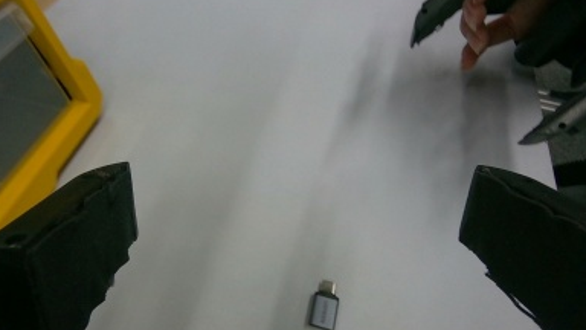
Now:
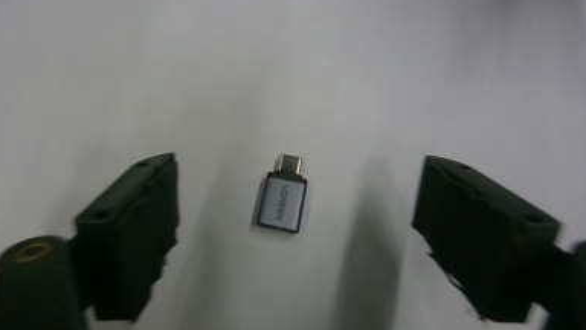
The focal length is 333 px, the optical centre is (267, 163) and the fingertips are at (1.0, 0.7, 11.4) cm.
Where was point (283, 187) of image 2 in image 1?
[324, 302]
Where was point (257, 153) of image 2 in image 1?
[307, 276]
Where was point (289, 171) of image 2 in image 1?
[327, 292]
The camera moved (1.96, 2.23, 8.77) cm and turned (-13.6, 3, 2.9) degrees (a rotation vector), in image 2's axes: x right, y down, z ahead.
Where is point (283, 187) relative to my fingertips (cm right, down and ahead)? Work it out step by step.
Same point in image 1: (324, 302)
Lens distortion: small
Without the rotation = (324, 302) rotated by (13.6, -3, -2.9) degrees = (308, 213)
Parallax in y = 213 - 187 = 26 px
Pixels from centre = 213 - 163 = 50 px
Depth = (focal length * move down - pixels from centre * move ahead) / parallax = (333 * 2.23 - 50 * 8.77) / 26 = (742.59 - 438.5) / 26 = 304.09 / 26 = 11.7 cm
Right of the camera = (x - centre x) * depth / focal length = (283 - 267) * 11.7 / 333 = 0.6 cm
Down from the camera = (y - centre y) * depth / focal length = (187 - 163) * 11.7 / 333 = 0.8 cm
Offset = (right, down, depth) - fingertips = (0.6, 0.8, 11.7) - (1.0, 0.7, 11.4) = (-0.4, 0.1, 0.3) cm
Between the fingers? yes
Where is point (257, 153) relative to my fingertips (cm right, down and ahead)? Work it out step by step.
Same point in image 1: (307, 276)
Lens distortion: small
Without the rotation = (307, 276) rotated by (13.6, -3, -2.9) degrees = (291, 191)
Parallax in y = 191 - 153 = 38 px
Pixels from centre = 191 - 163 = 28 px
Depth = (focal length * move down - pixels from centre * move ahead) / parallax = (333 * 2.23 - 28 * 8.77) / 38 = (742.59 - 245.56) / 38 = 497.03 / 38 = 13.1 cm
Right of the camera = (x - centre x) * depth / focal length = (257 - 267) * 13.1 / 333 = -0.4 cm
Down from the camera = (y - centre y) * depth / focal length = (153 - 163) * 13.1 / 333 = -0.4 cm
Offset = (right, down, depth) - fingertips = (-0.4, -0.4, 13.1) - (1.0, 0.7, 11.4) = (-1.4, -1.1, 1.7) cm
Between the fingers? no
